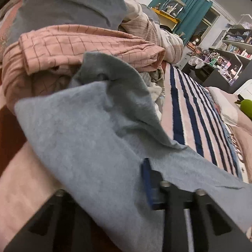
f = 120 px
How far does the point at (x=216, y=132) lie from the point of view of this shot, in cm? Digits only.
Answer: 37.3
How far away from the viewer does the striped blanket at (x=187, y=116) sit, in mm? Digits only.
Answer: 318
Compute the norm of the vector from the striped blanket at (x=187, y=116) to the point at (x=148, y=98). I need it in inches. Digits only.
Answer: 9.7
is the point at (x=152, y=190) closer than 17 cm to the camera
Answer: Yep
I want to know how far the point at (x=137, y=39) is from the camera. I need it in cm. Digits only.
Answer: 17.8
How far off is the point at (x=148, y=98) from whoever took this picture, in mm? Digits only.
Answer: 126
